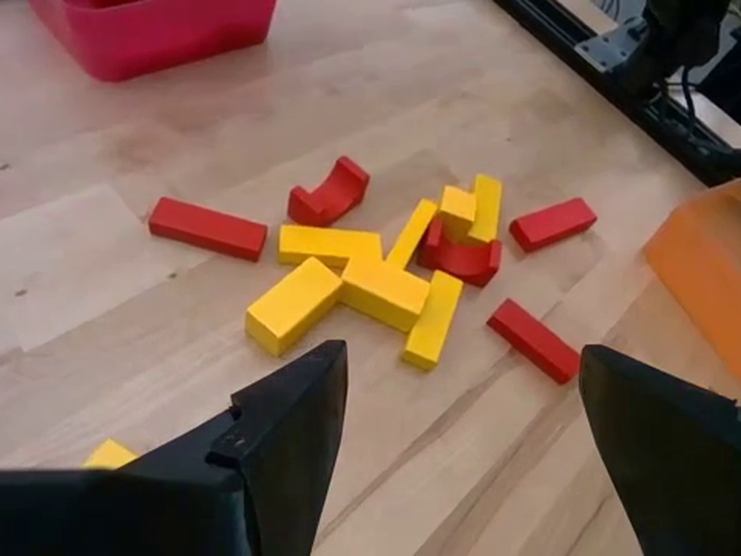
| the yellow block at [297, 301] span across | 3.5 centimeters |
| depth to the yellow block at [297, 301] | 32.4 centimeters |
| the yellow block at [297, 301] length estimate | 6.5 centimeters |
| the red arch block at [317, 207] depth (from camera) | 37.7 centimeters |
